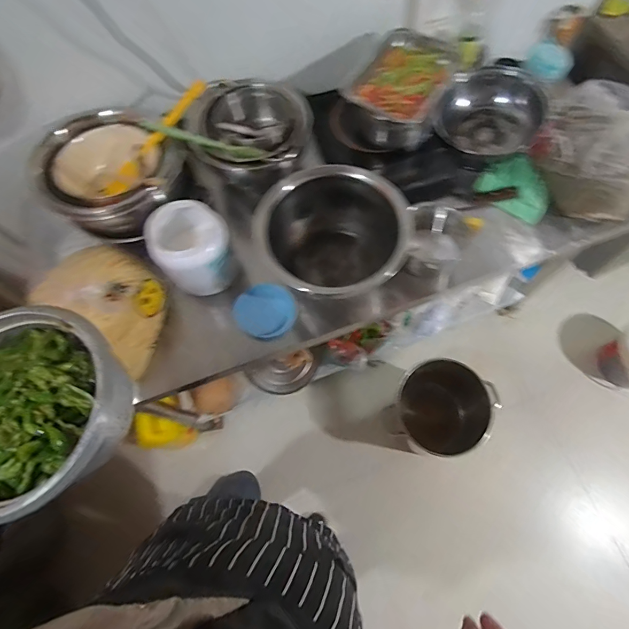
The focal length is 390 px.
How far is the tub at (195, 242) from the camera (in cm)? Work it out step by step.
Edges: (190, 199), (190, 295)
Actual size ≈ 19.5 cm
Apparent size = 295 − 199 = 96 px
Depth = focal length × actual size / apparent size = 390 × 19.5 / 96 = 79.2 cm
